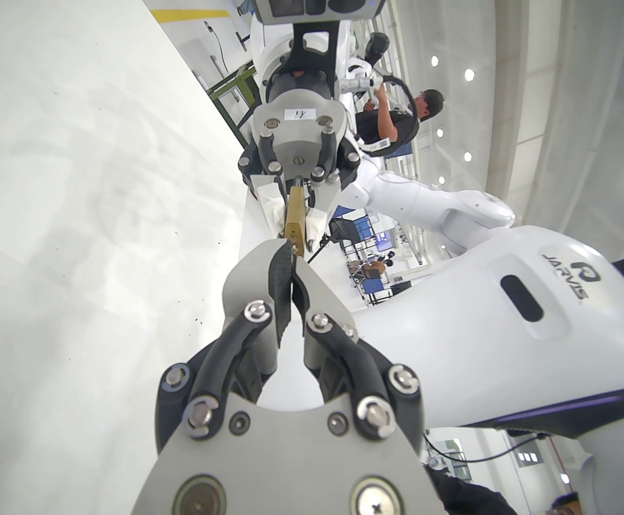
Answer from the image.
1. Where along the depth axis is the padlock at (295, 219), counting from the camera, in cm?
14.2 centimeters
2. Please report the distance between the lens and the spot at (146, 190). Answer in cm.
30.2 centimeters
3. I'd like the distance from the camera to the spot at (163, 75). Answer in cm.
40.7 centimeters
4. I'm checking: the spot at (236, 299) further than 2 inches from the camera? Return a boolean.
true
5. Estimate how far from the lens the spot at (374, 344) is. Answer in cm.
37.2 centimeters
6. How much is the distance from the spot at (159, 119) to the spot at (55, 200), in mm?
242 millimeters
